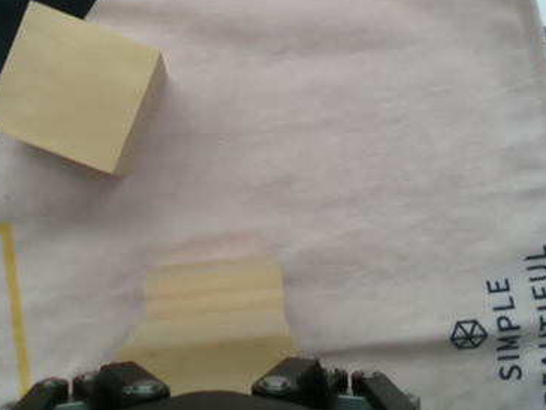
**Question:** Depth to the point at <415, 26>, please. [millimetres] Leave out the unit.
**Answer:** 356

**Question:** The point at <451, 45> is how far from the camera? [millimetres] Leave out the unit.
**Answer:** 358

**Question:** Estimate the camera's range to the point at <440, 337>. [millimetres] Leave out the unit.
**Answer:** 358

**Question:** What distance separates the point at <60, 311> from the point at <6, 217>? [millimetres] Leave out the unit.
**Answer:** 55

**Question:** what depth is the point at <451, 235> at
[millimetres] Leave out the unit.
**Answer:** 359

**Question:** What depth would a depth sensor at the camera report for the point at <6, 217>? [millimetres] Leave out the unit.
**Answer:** 337

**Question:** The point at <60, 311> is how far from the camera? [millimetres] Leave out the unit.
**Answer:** 340

